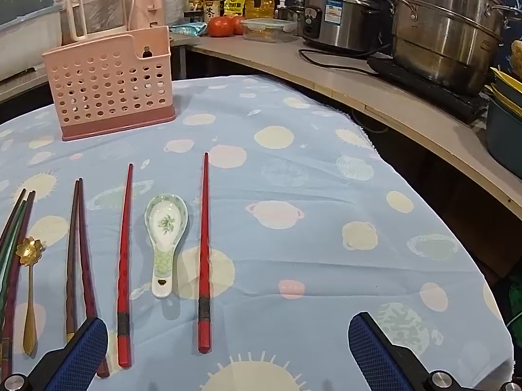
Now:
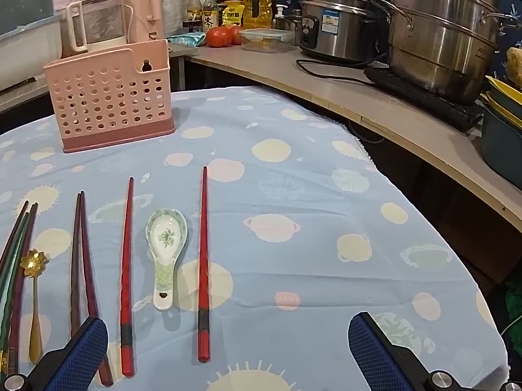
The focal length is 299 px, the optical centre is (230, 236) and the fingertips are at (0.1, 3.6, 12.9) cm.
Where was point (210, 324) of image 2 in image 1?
[211, 312]
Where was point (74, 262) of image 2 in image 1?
[71, 250]
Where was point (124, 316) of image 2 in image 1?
[122, 304]
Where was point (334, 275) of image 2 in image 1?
[339, 263]
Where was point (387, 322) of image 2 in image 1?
[394, 312]
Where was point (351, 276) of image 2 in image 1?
[357, 264]
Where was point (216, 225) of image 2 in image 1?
[217, 211]
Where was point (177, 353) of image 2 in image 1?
[176, 342]
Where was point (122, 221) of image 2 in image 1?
[121, 208]
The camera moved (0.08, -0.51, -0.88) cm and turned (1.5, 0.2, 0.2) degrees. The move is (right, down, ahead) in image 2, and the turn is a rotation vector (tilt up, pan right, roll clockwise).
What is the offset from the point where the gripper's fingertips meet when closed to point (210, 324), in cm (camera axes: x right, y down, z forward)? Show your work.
In image 1: (211, 312)
Lens distortion: small
Without the rotation = (211, 312) rotated by (-1.5, -0.2, -0.2) degrees = (210, 320)
Disparity in y = 320 - 324 = -4 px, too small to triangulate
Depth ≈ 20.8 cm
Right of the camera ≈ -1.4 cm
Down from the camera ≈ 6.3 cm
From the fingertips = (right, down, depth) - fingertips = (-1.4, 6.3, 20.8) - (0.1, 3.6, 12.9) = (-1.5, 2.7, 7.9) cm
Between the fingers? no
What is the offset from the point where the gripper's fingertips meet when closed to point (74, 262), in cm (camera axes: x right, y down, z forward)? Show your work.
In image 1: (71, 250)
Lens distortion: too large to triangulate
Depth ≈ 24.6 cm
Right of the camera ≈ -14.2 cm
Down from the camera ≈ 2.4 cm
From the fingertips = (right, down, depth) - fingertips = (-14.2, 2.4, 24.6) - (0.1, 3.6, 12.9) = (-14.3, -1.2, 11.7) cm
Between the fingers? no
